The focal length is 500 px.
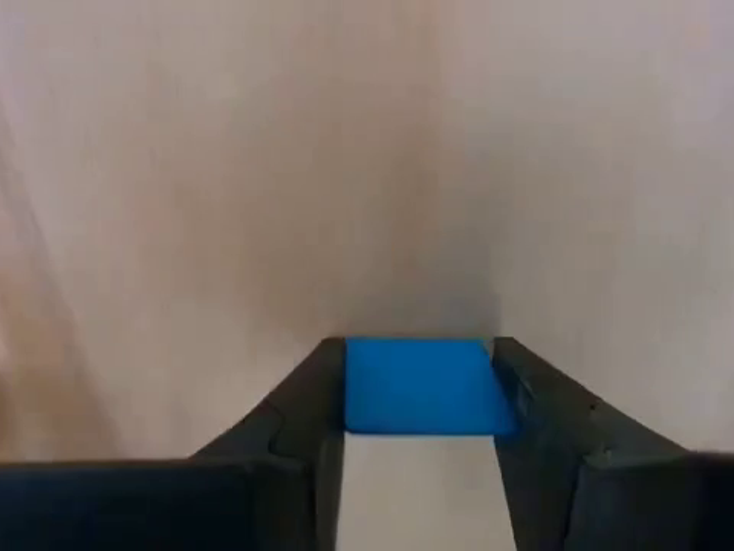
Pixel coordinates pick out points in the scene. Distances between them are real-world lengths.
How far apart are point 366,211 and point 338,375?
3.7 centimetres

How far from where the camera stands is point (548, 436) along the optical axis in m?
0.071

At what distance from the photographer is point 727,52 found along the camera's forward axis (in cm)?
10.2

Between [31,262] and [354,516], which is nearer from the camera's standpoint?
[31,262]

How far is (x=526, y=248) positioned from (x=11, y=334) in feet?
0.385

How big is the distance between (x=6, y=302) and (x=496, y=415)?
10.3cm

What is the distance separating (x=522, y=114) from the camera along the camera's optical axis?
102 mm

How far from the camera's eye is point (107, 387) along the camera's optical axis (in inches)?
4.61

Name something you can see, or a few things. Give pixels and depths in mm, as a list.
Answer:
- blue block (427, 387): 96 mm

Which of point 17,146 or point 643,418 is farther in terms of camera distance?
point 643,418

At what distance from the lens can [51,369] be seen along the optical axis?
4.44 inches

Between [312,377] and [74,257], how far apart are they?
0.058 meters

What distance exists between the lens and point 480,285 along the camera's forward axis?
0.391 ft

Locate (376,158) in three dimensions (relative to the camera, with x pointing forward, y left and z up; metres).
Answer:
(0.102, -0.002, 0.024)

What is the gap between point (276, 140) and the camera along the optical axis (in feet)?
0.321

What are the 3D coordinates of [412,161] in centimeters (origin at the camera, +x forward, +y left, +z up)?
(10.3, -0.9, 2.4)

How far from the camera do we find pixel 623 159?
11.0 cm

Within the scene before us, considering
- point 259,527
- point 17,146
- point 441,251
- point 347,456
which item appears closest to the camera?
point 259,527
